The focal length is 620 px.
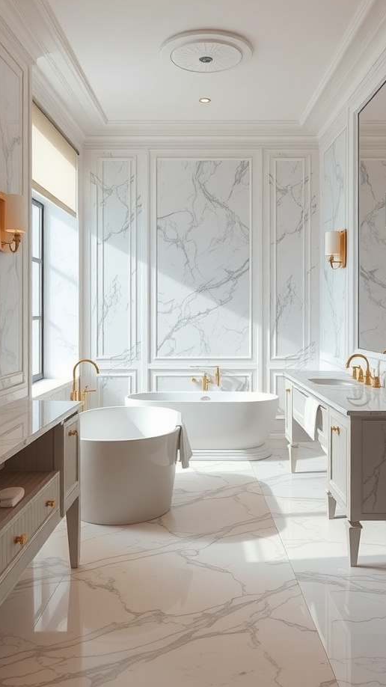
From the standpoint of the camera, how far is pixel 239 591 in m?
2.54

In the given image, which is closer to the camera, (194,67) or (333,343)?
(194,67)

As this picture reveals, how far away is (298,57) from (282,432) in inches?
119

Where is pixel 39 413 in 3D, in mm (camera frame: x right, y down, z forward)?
(-623, 283, 2533)

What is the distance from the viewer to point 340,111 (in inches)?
177

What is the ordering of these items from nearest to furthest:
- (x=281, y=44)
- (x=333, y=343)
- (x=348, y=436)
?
(x=348, y=436), (x=281, y=44), (x=333, y=343)

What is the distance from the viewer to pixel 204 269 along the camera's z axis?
540 centimetres

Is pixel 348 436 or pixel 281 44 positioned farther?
pixel 281 44

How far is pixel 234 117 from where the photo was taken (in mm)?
5055

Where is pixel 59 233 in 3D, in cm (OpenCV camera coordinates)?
(-113, -93, 524)

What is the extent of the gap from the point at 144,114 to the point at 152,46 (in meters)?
1.29

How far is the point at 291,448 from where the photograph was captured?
442 centimetres

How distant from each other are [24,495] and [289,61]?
10.4 ft

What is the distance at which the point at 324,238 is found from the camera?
5.25m

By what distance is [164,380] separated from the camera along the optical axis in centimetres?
546

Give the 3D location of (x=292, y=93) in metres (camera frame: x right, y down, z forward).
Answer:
(0.73, -1.83, 4.50)

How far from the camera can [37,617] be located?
7.64 ft

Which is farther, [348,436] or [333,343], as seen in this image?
[333,343]

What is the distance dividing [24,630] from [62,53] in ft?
10.2

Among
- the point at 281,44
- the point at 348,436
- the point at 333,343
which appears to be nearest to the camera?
the point at 348,436

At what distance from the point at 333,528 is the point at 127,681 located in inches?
65.4

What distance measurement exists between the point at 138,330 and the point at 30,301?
1.99 metres

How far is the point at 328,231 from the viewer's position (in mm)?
4783
